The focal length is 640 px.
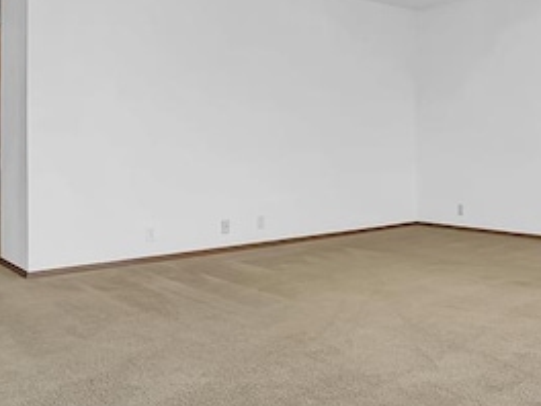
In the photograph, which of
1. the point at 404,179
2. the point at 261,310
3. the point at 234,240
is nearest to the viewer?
the point at 261,310

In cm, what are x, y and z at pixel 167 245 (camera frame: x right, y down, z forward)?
(-83, 34, 588)

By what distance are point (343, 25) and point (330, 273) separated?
3155 mm

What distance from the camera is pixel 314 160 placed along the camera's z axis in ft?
22.2

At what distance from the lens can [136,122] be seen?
567cm

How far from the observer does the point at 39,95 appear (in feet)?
17.2

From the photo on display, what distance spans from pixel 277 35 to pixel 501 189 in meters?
2.86

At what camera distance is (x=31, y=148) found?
17.2 feet

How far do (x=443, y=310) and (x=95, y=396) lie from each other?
6.22 feet

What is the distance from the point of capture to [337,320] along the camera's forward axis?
11.9 ft

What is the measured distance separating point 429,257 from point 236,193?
1930 mm

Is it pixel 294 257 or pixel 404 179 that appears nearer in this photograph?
pixel 294 257

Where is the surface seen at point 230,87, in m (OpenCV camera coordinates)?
(-0.34, -1.10, 6.14)

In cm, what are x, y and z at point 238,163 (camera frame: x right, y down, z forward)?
(-26, -39, 625)

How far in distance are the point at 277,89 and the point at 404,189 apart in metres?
2.14

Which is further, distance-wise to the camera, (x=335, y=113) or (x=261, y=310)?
(x=335, y=113)

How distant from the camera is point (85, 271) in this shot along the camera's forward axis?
540 cm

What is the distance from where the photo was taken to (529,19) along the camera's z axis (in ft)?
19.9

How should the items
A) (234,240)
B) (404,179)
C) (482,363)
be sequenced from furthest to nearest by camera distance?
(404,179)
(234,240)
(482,363)

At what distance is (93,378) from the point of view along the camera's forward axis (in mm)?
3021

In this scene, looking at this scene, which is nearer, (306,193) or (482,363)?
(482,363)

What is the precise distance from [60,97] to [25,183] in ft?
2.26

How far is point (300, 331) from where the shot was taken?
11.4ft
